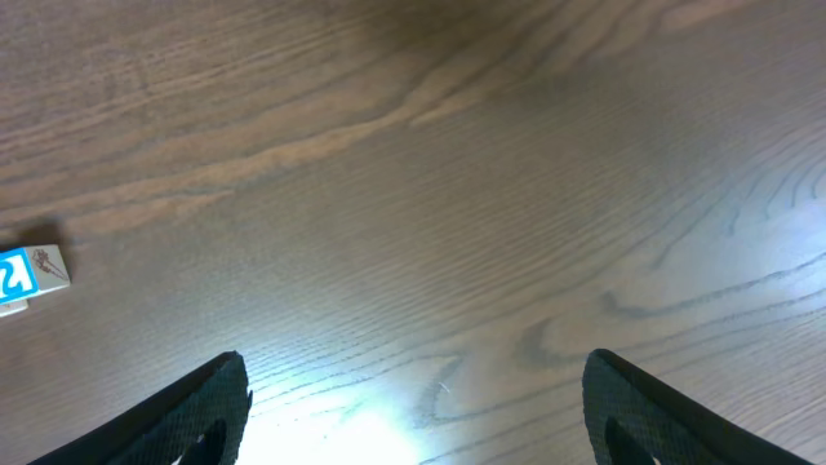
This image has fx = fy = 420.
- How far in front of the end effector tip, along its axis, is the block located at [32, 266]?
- 152 mm
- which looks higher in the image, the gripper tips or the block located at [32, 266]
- the block located at [32, 266]
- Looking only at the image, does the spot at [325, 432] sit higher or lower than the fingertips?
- lower
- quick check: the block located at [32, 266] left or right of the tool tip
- left
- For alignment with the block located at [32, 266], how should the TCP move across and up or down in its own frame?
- 235 mm left and 56 mm down
